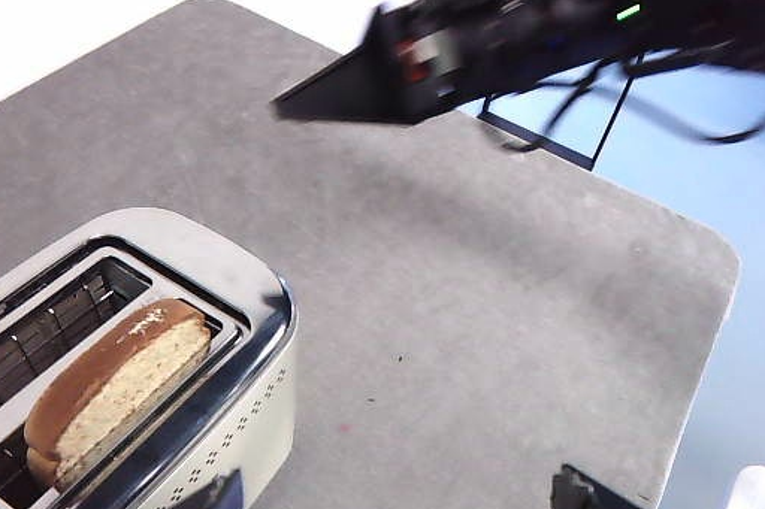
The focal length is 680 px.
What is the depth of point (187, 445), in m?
0.352
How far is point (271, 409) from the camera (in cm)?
43.4
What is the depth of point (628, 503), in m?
0.113
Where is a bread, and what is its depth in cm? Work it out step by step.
Position in the image: (100, 396)
Opposite edges: (28, 465), (193, 307)
Apparent span = √((193 - 28)² + (465 - 307)²) = 228 px
Real span ≈ 10.7 cm
Distance from the camera = focal length × real span / apparent span = 680 × 10.7 / 228 = 31.9 cm
